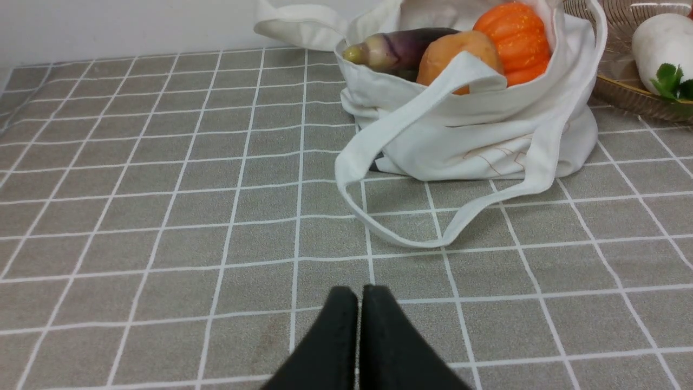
the depth at the bag located at (486, 140), in centimetres? A rough figure will do. Leave out the unit. 34
How distant is the bag located at (486, 140) from the surface at (36, 184), in centimetres? A rough figure will do. Leave out the unit. 33
closest to cam between the surface at (376, 103) and the surface at (235, 317)? surface at (235, 317)
How far away does the surface at (354, 163) sit from the point where this was shot, in centimetres? A rough figure will do. Leave out the unit. 30
What's the distance between the surface at (376, 103) and the surface at (532, 221), in centimetres? A rough figure will do. Leave out the unit. 14
Who's farther from the camera here, the surface at (327, 348) or the surface at (532, 221)? surface at (532, 221)
How far into the scene is the surface at (36, 184), counting from the camera, in centimetres? A rough figure will do. Leave out the unit. 37
Say how far the surface at (235, 317) is from the surface at (359, 59). Report lengths in centimetres. A rough figure will do. Leave out the unit. 21
